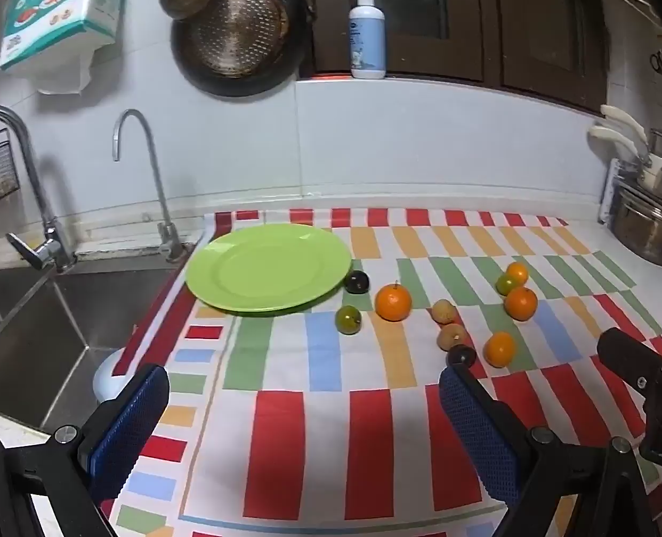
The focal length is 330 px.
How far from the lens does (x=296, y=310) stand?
365mm

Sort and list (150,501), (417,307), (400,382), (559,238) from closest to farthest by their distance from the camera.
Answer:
(150,501) < (400,382) < (417,307) < (559,238)

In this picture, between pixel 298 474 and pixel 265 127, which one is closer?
pixel 298 474

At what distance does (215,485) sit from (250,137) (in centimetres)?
50.1

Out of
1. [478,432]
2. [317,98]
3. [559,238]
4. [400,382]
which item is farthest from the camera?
[559,238]

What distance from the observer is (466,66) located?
513 mm

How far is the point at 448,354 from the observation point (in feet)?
0.932

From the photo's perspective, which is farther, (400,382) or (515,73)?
(515,73)

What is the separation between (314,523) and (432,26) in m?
0.737

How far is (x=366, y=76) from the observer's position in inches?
18.88

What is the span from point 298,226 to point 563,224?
55.1 centimetres

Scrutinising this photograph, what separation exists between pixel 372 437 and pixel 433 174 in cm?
47.8

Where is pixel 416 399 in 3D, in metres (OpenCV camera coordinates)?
(0.075, 0.112, 0.259)

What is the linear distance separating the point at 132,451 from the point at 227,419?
191mm

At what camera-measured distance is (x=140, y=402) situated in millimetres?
77

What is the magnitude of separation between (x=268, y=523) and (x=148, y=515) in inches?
3.51

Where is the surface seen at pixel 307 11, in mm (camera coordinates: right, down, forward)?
(-26, -400, 392)

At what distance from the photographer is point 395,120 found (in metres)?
0.509

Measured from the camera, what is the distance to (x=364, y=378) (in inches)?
11.09

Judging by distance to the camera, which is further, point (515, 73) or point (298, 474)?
point (515, 73)

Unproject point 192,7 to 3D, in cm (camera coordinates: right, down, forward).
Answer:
(-18.2, -36.6, 31.4)

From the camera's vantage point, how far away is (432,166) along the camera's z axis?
21.90 inches

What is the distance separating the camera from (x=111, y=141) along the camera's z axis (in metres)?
0.480
